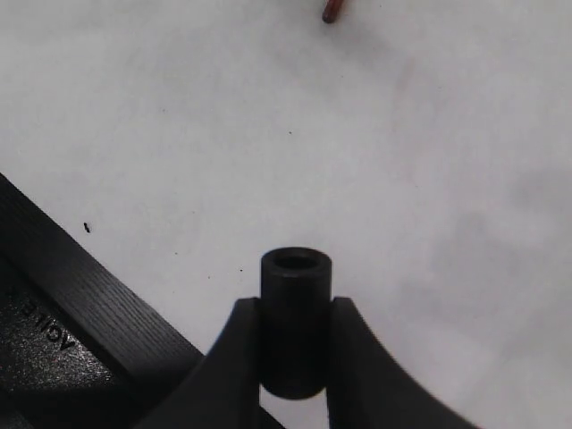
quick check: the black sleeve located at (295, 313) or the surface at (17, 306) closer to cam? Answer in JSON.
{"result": "black sleeve located at (295, 313)"}
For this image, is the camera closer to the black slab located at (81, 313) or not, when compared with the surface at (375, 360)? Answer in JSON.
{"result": false}
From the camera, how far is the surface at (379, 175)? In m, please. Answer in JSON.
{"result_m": 0.316}
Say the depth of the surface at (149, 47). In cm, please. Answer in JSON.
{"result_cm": 34.3}
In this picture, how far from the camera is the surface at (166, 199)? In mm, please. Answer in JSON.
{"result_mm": 328}
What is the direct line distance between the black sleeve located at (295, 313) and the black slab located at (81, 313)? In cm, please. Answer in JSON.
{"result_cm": 27.2}
